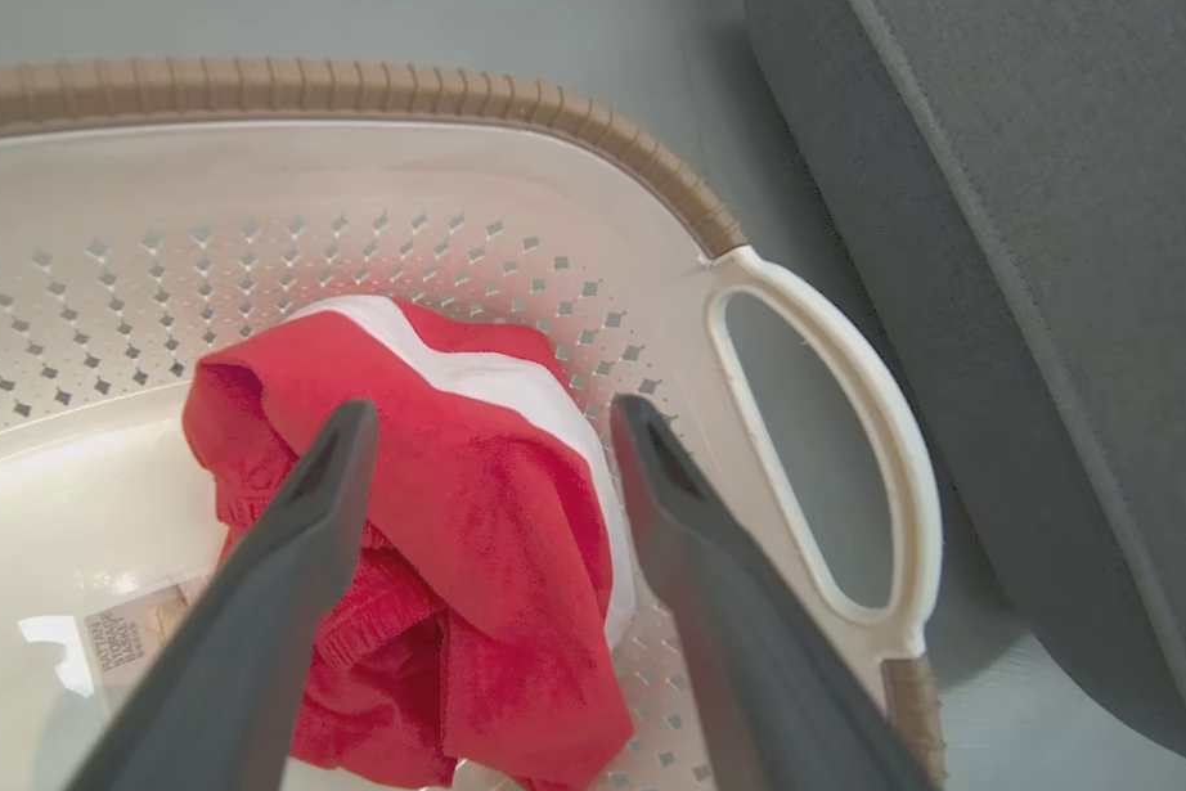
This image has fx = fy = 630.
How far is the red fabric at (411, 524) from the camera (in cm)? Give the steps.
Physical size ≈ 14.3 cm
Opposite edges: (341, 315), (492, 766)
Size in pixels = √((492 - 341)² + (766 - 315)²) = 476 px
Distance from the camera = focal length × physical size / size in pixels = 630 × 14.3 / 476 = 18.9 cm
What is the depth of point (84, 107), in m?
0.129
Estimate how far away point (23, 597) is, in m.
0.214
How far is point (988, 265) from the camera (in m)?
0.291
